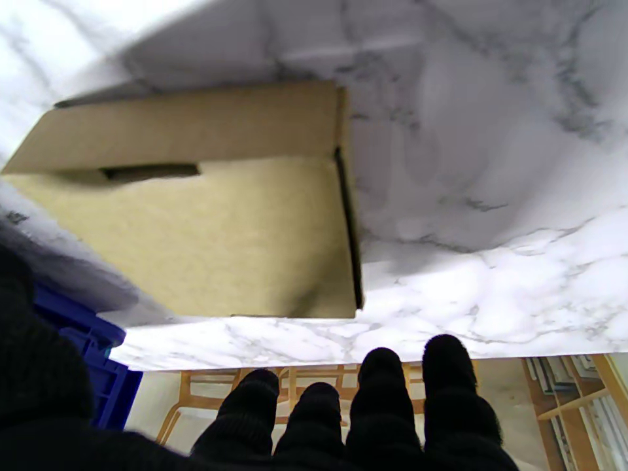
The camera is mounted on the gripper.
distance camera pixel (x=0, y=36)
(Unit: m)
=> Maybe 0.105 m.
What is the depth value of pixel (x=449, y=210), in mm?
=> The camera is 156 mm from pixel (x=449, y=210).
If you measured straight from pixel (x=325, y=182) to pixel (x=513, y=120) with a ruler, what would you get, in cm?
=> They're about 6.9 cm apart.
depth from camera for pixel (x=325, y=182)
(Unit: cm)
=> The depth is 9.8 cm.
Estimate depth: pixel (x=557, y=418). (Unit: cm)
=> Maybe 50.2 cm.
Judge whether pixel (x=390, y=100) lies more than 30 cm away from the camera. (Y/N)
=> N
